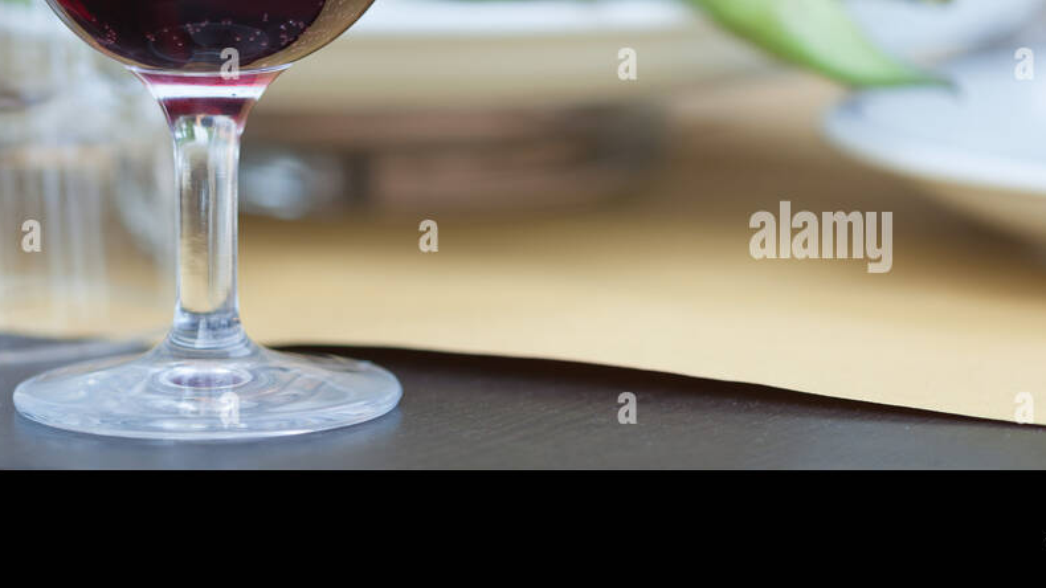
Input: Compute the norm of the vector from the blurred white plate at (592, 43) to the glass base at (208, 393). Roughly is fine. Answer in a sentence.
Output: Between the blurred white plate at (592, 43) and the glass base at (208, 393), the distance is 0.15 metres.
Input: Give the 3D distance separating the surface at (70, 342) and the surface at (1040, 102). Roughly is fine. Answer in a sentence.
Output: The vector from the surface at (70, 342) to the surface at (1040, 102) has a length of 0.23 metres.
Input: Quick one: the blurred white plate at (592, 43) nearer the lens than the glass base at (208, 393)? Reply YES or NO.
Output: NO
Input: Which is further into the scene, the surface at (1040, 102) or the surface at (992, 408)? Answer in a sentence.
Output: As for the surface at (1040, 102) and the surface at (992, 408), the farther away is the surface at (1040, 102).
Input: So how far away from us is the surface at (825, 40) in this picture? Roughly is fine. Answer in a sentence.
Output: From where the picture was taken, the surface at (825, 40) is about 0.70 metres away.
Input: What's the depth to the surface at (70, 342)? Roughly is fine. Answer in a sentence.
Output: The camera sees the surface at (70, 342) at a depth of 0.66 metres.
